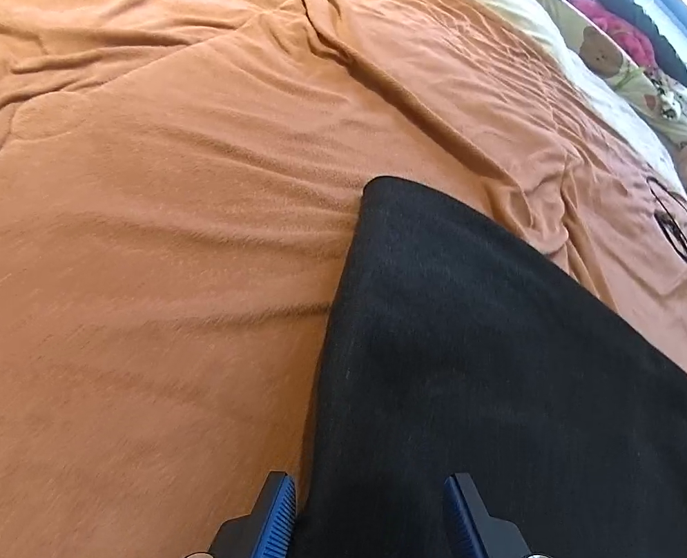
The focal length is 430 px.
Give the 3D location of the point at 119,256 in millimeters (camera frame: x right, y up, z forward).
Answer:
(-97, 14, 168)

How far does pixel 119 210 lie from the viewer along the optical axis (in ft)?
0.593

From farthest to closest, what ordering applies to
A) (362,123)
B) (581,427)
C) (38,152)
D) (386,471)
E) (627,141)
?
(627,141), (362,123), (581,427), (38,152), (386,471)

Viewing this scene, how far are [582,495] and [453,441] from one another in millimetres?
96

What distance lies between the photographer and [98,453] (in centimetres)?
12.1

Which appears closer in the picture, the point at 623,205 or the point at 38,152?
the point at 38,152

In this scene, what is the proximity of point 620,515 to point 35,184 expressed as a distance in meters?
0.372

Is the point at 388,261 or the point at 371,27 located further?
the point at 371,27

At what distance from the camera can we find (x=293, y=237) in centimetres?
21.3

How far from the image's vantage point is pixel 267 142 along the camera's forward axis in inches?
9.81

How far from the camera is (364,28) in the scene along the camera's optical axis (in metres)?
0.403

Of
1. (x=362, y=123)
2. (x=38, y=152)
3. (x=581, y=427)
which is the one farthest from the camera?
(x=362, y=123)

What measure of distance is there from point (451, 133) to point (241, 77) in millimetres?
176

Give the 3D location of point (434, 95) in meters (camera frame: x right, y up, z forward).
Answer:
(0.087, 0.188, 0.392)

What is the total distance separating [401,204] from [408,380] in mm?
105

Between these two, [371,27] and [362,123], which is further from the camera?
[371,27]

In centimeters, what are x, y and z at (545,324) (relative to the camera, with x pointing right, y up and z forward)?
(12.3, -2.4, 23.9)

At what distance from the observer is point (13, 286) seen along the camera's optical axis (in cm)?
13.9

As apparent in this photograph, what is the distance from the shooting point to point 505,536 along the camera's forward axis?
0.252 ft

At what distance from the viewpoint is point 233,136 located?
0.240 metres

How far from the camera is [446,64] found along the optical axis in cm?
44.0

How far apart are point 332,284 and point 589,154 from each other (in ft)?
1.662

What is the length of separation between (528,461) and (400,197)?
0.157 m
